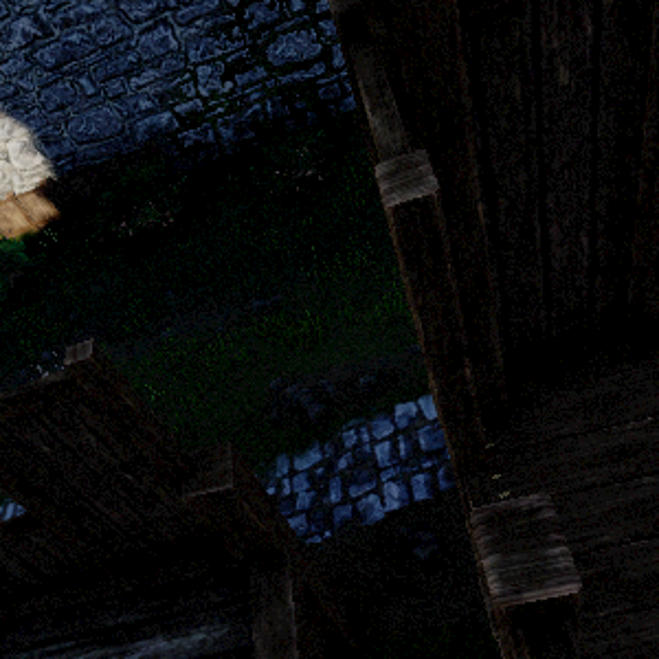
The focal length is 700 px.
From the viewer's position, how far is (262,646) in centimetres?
439

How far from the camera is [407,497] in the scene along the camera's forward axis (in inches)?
309

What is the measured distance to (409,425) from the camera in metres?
8.52

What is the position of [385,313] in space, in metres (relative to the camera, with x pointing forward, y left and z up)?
(11.93, -0.89, 0.16)

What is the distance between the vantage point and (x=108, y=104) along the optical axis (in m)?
17.1

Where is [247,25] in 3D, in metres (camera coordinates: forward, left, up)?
(16.37, 1.87, 6.38)

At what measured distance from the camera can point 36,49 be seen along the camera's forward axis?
631 inches

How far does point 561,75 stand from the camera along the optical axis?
2.82m

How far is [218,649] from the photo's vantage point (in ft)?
14.9

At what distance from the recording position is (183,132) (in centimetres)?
1784

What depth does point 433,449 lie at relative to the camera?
816 centimetres

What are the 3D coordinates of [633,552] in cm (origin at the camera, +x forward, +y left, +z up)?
(313, -135, -102)
